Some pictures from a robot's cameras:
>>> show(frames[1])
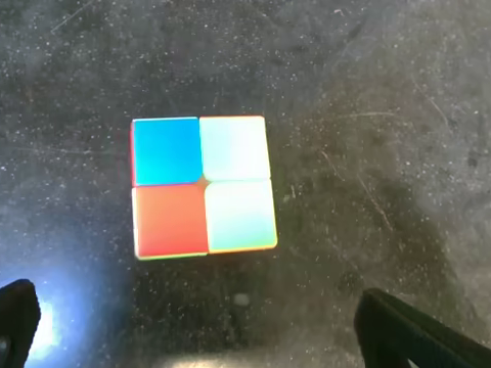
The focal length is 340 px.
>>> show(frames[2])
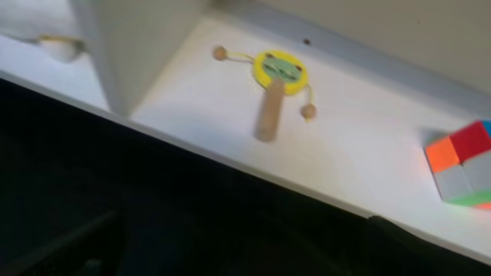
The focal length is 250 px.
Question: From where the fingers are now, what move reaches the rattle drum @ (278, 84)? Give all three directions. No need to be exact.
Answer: Right: 0.03 m / up: 0.01 m / forward: 0.14 m.

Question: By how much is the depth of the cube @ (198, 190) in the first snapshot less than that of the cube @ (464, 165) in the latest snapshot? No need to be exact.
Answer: 0.07 m.

